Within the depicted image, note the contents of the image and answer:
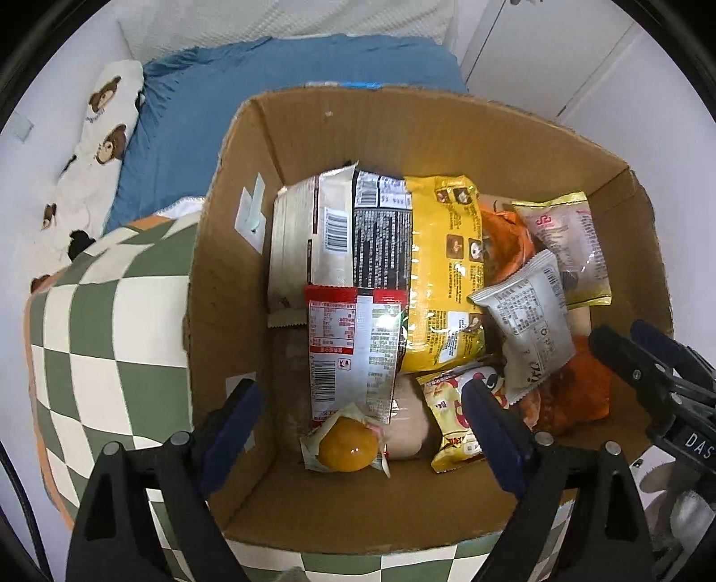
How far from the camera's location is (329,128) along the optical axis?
6.27 inches

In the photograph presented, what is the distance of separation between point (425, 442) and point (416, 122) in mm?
238

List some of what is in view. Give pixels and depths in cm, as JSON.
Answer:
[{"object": "cardboard box", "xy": [233, 251], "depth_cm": 14.5}]

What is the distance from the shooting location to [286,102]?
13.2 cm

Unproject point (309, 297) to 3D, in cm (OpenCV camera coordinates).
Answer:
(-3.1, -0.5, 16.3)

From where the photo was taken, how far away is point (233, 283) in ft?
0.481

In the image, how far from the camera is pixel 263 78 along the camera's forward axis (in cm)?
67.3

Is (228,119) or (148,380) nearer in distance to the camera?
(148,380)

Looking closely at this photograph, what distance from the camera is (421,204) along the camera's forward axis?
0.188 m

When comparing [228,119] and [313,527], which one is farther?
[228,119]

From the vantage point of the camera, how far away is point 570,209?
181 mm

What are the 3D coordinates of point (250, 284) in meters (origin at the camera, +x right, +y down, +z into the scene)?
(-0.072, -0.013, 0.170)

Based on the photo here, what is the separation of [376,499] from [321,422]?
66 mm

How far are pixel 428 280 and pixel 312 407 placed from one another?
117 mm

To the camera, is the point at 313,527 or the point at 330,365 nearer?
the point at 313,527

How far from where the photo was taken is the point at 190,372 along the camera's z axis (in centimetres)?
10.2

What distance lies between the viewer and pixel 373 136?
0.168m

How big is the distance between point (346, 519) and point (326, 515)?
0.46 inches
